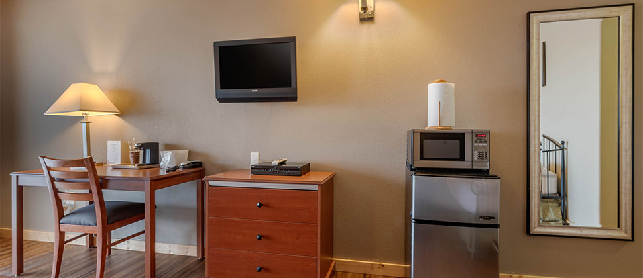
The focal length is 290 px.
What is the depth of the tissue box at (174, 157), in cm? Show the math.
Edges: (159, 159), (188, 157)
Real size ≈ 24.1 cm
Size in pixels = sqrt((188 - 159)^2 + (159 - 157)^2) = 29 px
Depth = focal length * real size / size in pixels = 290 * 24.1 / 29 = 241.0 cm
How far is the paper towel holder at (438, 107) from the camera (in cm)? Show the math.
Edges: (442, 79), (440, 129)
Real size ≈ 32.8 cm
Size in pixels = sqrt((442 - 440)^2 + (129 - 79)^2) = 50 px
Depth = focal length * real size / size in pixels = 290 * 32.8 / 50 = 190.2 cm
